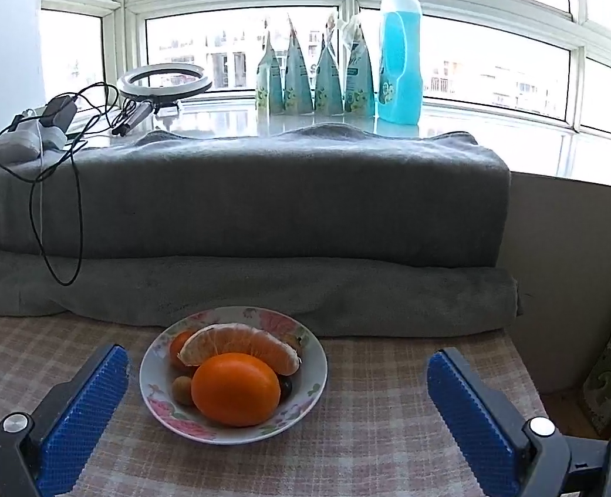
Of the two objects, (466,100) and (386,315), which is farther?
(466,100)

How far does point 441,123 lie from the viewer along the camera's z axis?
0.67 meters

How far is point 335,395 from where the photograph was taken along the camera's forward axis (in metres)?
0.34

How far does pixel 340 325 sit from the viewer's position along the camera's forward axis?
40.5 cm

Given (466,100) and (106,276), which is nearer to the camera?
(106,276)

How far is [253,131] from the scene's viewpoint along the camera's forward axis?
1.886 feet

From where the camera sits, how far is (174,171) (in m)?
0.38

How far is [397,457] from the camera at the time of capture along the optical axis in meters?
0.27

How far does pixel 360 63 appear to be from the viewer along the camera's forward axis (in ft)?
2.18

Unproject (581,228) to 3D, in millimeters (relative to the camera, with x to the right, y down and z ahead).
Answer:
(400, -27, 409)

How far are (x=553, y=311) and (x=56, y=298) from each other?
0.73 metres

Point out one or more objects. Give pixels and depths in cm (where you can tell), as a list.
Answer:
- flowered bowl (314, 383): 31.4 cm
- ring light (162, 80)

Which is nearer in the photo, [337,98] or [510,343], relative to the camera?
[510,343]

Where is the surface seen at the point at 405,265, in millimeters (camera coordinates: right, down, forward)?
(119, 20, 416)

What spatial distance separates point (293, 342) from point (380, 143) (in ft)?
0.82

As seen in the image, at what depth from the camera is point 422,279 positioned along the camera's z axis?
0.41 metres

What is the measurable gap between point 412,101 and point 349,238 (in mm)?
370

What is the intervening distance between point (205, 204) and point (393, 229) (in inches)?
8.54
